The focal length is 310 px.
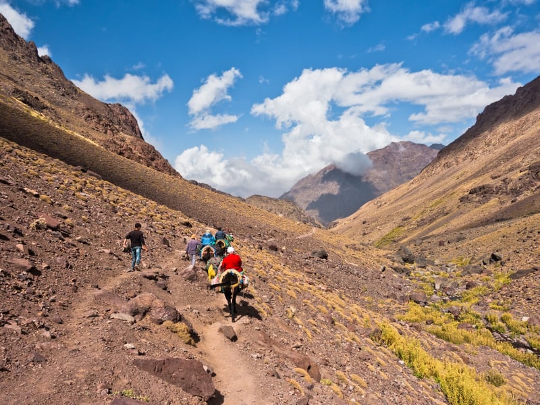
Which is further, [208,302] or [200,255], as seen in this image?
[200,255]

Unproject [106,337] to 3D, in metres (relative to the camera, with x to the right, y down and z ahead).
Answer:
(-3.83, 3.17, 7.19)

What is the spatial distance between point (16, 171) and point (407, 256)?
4553cm

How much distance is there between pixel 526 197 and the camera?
60.8 metres

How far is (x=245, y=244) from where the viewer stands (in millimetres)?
27469

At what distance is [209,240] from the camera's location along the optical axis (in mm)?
15852

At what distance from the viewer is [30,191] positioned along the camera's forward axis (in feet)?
48.9

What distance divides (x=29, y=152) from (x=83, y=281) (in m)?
21.8

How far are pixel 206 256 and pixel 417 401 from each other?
1065 cm

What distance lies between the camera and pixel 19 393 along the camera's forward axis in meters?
4.97

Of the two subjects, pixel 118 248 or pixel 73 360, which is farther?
pixel 118 248

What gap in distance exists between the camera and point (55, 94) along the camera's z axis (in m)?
65.0

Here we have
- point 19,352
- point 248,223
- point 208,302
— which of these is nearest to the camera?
point 19,352

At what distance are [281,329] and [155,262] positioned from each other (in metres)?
6.76

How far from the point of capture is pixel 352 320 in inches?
684

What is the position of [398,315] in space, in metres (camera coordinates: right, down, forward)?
(9.30, 8.18, 22.23)

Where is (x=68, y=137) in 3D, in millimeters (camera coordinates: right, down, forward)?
(-28242, -9130, 43094)

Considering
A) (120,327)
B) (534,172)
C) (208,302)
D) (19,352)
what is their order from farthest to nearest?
1. (534,172)
2. (208,302)
3. (120,327)
4. (19,352)

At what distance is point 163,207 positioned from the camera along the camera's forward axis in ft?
92.4

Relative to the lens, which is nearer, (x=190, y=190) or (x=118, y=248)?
(x=118, y=248)

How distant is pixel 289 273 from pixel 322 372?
1184 cm

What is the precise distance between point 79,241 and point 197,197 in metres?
34.5

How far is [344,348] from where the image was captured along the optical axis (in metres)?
12.9
